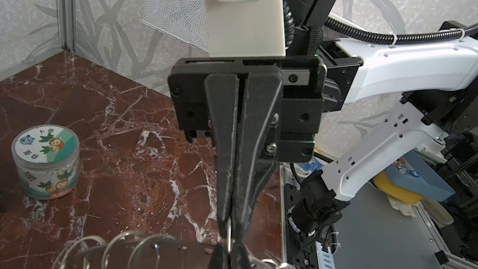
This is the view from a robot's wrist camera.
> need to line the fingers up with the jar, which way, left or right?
Left.
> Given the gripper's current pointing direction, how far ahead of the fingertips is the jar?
24.2cm.
